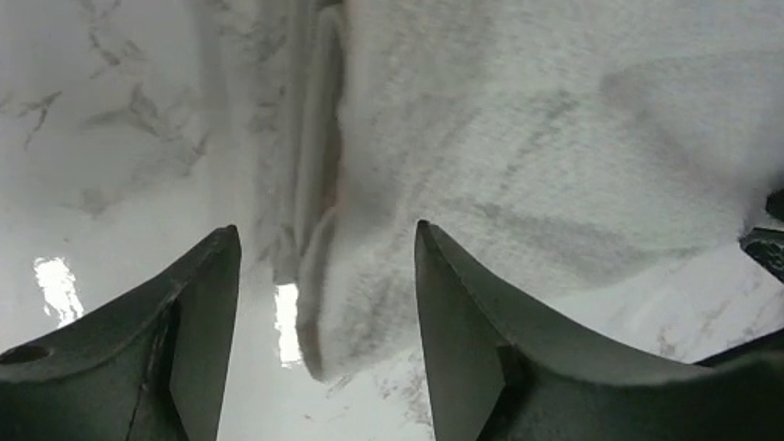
**How far is the towel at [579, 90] from where the fingertips are (inches)? Round it.**
3

